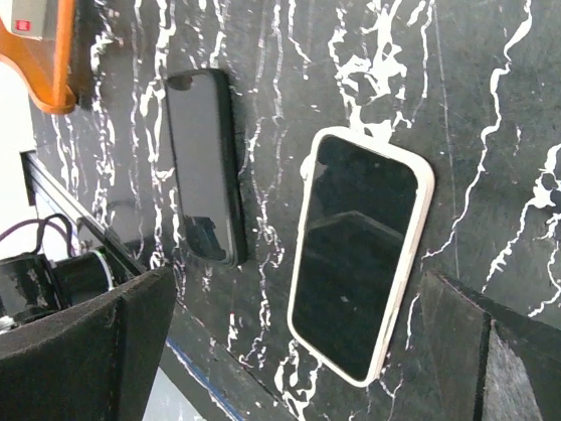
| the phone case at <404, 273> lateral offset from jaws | Right: 53 mm |
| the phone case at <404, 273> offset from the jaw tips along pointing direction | 46 mm |
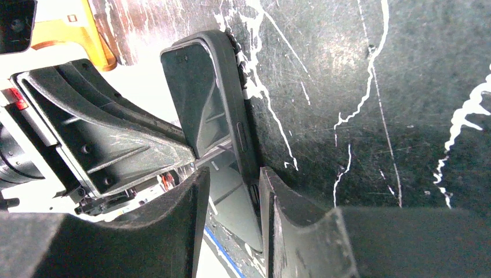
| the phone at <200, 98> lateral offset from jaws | Left: 20 mm |
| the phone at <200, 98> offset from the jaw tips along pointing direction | 36 mm |
